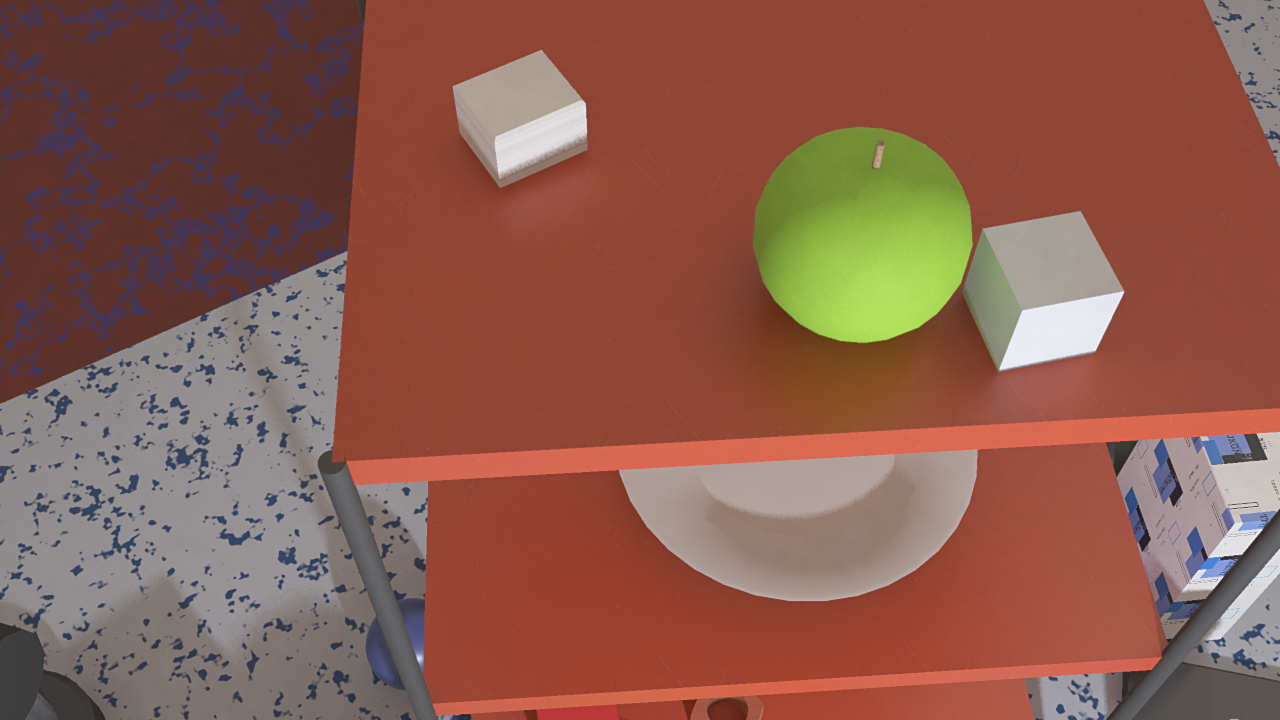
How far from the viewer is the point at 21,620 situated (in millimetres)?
872

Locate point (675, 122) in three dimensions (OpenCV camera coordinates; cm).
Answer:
(1.4, -9.0, 51.0)

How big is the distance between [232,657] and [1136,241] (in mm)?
625

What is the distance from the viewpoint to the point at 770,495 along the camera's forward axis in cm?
65.8

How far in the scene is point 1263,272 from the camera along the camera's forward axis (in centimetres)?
46.9

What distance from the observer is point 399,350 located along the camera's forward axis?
450mm

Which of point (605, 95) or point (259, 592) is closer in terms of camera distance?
point (605, 95)

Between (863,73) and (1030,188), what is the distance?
0.269ft

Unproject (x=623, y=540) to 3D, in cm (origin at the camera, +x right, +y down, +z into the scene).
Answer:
(-0.8, 8.7, 64.9)

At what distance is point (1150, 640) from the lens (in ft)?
2.033

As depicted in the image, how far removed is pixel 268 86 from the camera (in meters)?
2.196

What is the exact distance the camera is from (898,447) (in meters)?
0.441

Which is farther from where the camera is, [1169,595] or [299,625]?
[299,625]

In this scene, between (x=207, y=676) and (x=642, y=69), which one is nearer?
(x=642, y=69)

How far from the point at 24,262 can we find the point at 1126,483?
1.680 m

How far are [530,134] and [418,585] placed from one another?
0.482 metres

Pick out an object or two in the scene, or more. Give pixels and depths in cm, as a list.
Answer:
- block (521, 118): 47.5 cm

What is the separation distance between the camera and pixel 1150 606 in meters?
0.629
